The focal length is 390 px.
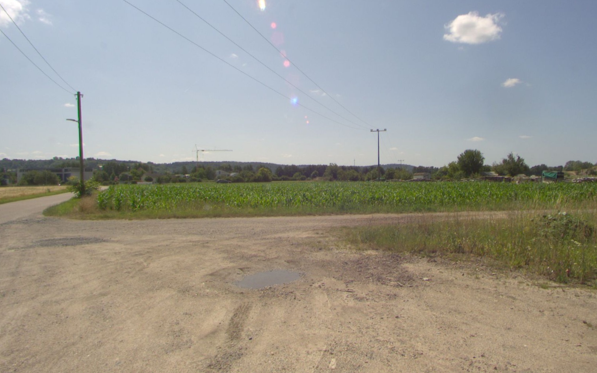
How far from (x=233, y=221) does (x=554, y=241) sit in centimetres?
977

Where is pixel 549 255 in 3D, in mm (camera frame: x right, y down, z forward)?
(4288, 1125, 6314)

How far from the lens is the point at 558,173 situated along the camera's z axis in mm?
57622

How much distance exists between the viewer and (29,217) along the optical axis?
16.6 metres

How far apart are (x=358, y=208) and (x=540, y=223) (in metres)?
8.93

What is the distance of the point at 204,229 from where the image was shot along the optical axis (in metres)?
11.7

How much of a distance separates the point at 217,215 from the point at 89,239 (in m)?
5.27

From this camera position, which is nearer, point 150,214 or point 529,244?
point 529,244

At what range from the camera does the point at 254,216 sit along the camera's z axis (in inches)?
591

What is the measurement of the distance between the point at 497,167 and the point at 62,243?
261 feet

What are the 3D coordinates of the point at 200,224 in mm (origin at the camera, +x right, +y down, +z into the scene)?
(-3210, 1216, 13052)

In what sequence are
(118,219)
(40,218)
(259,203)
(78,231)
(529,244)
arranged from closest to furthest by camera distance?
(529,244), (78,231), (118,219), (40,218), (259,203)

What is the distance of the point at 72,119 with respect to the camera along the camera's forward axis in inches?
1260

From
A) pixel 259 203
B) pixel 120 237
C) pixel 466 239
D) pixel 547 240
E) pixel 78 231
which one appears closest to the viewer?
pixel 547 240

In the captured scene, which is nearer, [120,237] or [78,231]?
[120,237]

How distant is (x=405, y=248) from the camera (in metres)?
7.81

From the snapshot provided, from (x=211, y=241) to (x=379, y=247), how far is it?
4.07m

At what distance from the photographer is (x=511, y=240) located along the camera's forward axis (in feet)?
24.4

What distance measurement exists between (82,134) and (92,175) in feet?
10.6

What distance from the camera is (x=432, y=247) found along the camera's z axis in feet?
24.3

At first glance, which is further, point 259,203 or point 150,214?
point 259,203

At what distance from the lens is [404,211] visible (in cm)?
1569

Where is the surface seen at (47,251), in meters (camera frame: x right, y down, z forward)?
(-5.28, 1.33, 8.59)
